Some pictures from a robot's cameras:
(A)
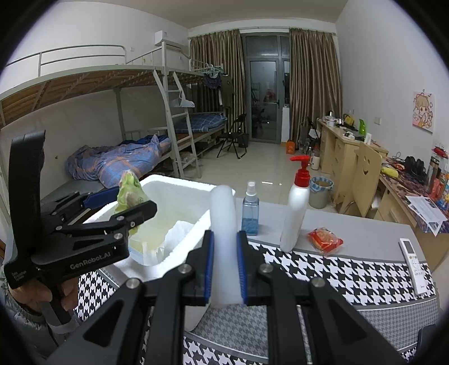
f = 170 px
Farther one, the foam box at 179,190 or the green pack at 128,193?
foam box

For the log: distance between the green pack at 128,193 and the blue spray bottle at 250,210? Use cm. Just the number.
26.1

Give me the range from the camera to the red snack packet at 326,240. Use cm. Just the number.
32.0

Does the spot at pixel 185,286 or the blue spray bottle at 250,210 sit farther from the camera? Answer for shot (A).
blue spray bottle at 250,210

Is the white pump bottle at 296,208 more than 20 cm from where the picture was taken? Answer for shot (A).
Yes.

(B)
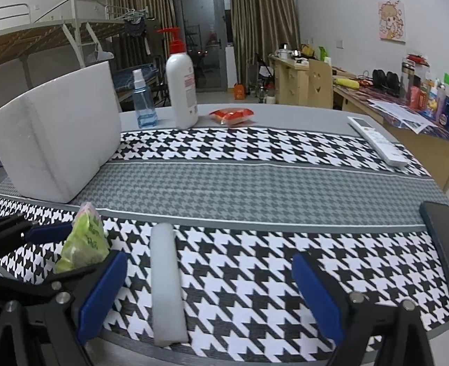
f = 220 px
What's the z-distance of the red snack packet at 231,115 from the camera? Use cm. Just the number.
38.4

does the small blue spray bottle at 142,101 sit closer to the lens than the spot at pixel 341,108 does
Yes.

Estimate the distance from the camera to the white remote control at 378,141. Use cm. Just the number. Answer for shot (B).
30.5

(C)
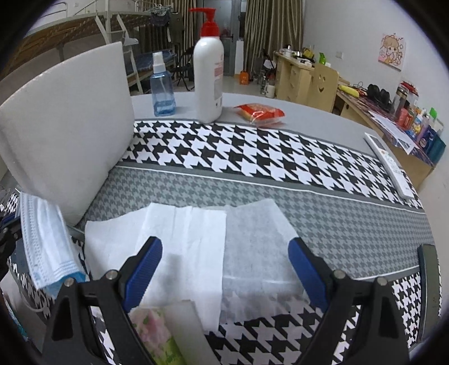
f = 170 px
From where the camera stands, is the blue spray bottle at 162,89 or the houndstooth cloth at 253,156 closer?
houndstooth cloth

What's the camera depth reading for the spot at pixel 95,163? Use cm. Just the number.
16.3

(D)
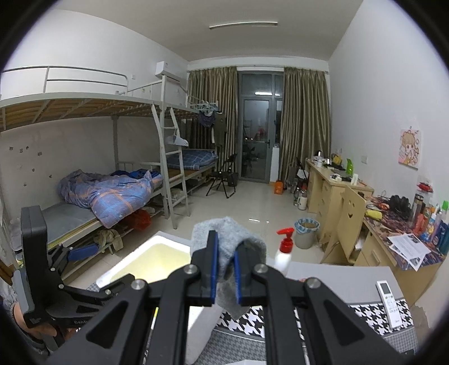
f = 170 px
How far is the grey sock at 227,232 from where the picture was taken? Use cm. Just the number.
11.3

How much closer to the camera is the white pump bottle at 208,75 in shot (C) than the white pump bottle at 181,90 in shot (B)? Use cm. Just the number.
13.5

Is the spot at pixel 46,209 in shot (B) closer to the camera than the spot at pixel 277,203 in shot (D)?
Yes.

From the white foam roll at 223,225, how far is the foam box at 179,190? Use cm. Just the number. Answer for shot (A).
16.6

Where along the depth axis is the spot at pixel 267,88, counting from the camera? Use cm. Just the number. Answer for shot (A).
320.3

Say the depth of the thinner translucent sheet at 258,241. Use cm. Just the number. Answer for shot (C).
14.5

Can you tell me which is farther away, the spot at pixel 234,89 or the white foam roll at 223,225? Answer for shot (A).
spot at pixel 234,89

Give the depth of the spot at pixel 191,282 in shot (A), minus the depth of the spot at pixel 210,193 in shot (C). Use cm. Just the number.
-10.8

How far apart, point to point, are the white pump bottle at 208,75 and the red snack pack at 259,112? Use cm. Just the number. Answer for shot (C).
10.4

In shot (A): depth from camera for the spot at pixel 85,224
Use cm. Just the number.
10.7

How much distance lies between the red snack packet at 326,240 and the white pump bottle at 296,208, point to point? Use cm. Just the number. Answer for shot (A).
13.0

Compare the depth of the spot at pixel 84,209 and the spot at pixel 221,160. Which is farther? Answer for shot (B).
spot at pixel 221,160

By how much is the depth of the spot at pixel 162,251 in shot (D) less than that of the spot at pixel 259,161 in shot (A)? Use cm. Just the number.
248.0

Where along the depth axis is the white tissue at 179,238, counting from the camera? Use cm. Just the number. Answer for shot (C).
14.2

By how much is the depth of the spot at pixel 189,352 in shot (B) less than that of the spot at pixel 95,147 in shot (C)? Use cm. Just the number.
5.0

